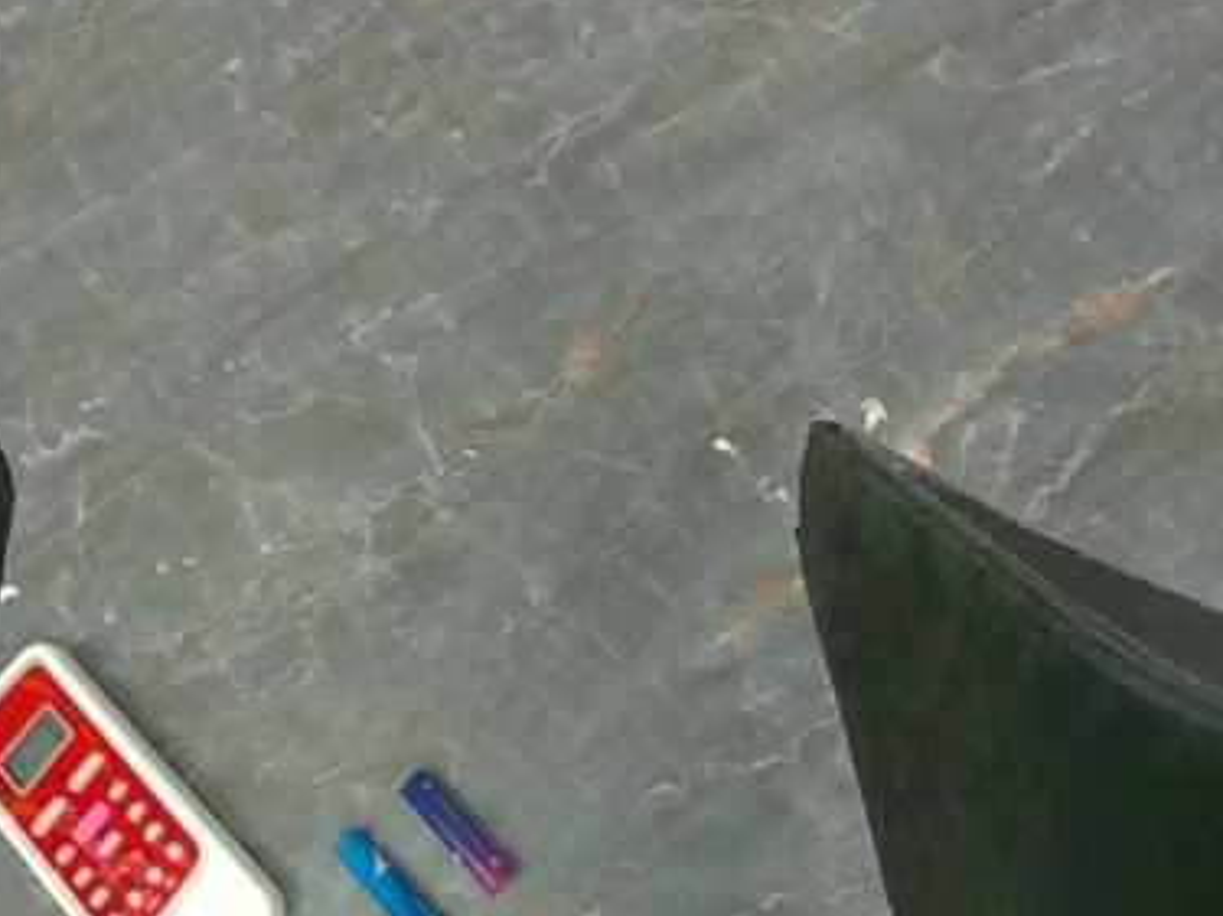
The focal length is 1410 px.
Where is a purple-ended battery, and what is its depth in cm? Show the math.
Location: (422, 790)
Opposite edges: (411, 775), (504, 884)
Span in pixels = √((504 - 411)² + (884 - 775)²) = 143 px
Physical span ≈ 4.3 cm
Depth = focal length · physical span / span in pixels = 1410 · 4.3 / 143 = 42.4 cm
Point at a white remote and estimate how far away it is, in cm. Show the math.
Location: (171, 904)
Opposite edges: (47, 889), (178, 782)
Span in pixels = √((178 - 47)² + (889 - 782)²) = 169 px
Physical span ≈ 5.6 cm
Depth = focal length · physical span / span in pixels = 1410 · 5.6 / 169 = 46.7 cm
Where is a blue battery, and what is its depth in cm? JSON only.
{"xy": [363, 862], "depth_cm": 43.9}
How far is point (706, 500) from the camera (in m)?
0.452
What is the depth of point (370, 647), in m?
0.472
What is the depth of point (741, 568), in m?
0.441
